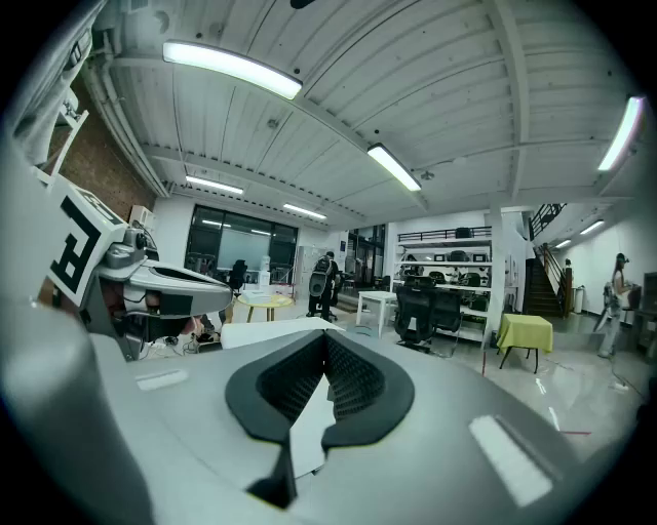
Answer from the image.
Estimate the distance from the camera to point <258, 299>. Answer in centimetres. Return JSON.
=> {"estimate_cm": 147}
Along the optical axis, what's the offset from point <300, 157> to point <348, 314> in centimetres? Return JSON.
=> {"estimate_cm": 151}
How far apart, point to point, are point <353, 199> and point <201, 255> in centimetres? Return JSON.
=> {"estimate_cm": 479}
the depth at point <242, 165> in centimetres? Return JSON.
=> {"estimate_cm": 256}
If I'm looking through this camera, how far away is point <201, 255> in centimetres? Return JSON.
=> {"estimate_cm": 408}
depth check: point <353, 199> vs point <416, 187>, which is farther
Return JSON.
=> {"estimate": "point <353, 199>"}
